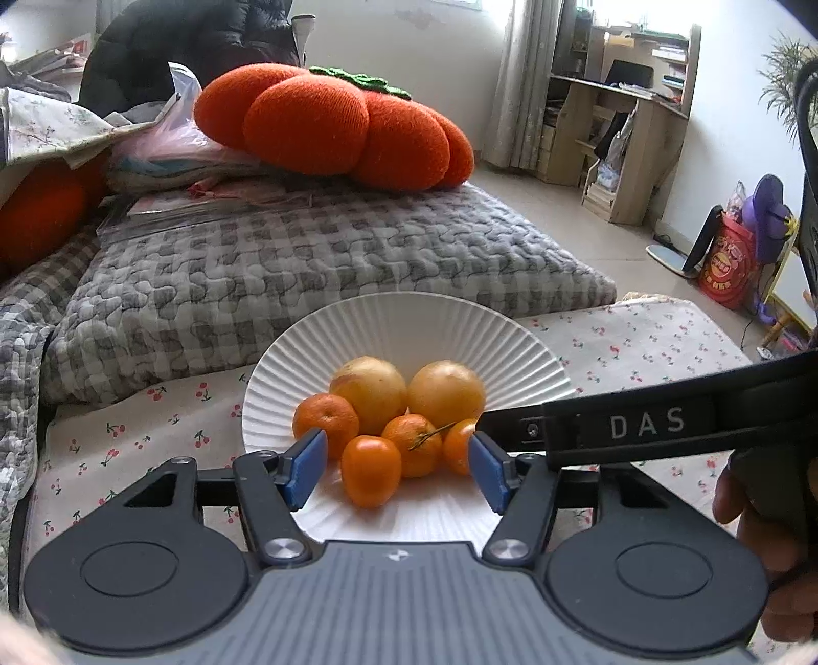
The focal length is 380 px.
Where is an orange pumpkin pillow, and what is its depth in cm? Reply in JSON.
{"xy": [333, 128], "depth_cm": 31.4}
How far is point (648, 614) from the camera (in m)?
0.04
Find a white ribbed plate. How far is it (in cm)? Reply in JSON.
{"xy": [409, 327], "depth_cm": 29.3}
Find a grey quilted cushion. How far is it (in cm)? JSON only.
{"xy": [317, 266], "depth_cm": 30.0}
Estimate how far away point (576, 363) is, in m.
0.32
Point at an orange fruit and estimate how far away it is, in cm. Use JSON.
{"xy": [370, 470], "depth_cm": 18.5}
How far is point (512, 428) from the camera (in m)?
0.13
